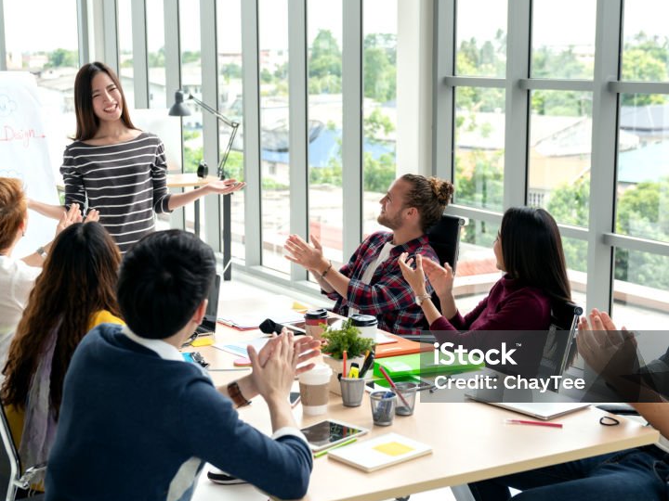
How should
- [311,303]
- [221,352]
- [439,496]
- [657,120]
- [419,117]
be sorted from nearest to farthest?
[221,352], [439,496], [657,120], [419,117], [311,303]

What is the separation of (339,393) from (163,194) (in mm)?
2242

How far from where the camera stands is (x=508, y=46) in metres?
5.08

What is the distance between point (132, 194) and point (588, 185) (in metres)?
2.18

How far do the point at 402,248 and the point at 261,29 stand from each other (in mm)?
3880

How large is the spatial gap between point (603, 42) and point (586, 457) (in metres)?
2.58

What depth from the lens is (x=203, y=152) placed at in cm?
802

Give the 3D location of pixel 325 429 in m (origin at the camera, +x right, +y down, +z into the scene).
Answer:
(-0.02, 0.43, 2.38)

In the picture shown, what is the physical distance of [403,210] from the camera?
369 cm

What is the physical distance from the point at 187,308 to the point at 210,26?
611cm

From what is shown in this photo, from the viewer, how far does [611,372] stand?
2475mm

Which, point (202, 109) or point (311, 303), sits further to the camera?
point (202, 109)

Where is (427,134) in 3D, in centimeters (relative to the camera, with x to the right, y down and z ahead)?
(53, -66, 563)

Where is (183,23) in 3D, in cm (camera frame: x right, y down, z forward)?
(-127, -192, 831)

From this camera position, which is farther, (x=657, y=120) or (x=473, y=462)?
(x=657, y=120)

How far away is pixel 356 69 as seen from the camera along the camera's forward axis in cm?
615

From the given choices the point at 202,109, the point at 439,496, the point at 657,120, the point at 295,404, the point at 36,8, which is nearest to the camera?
the point at 295,404

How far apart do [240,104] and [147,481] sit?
5.83 meters

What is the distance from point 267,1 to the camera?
7087 millimetres

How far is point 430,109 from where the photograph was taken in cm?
561

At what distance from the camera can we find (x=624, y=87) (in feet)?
14.9

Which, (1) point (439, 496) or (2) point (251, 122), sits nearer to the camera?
(1) point (439, 496)

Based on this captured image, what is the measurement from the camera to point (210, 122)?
7856mm
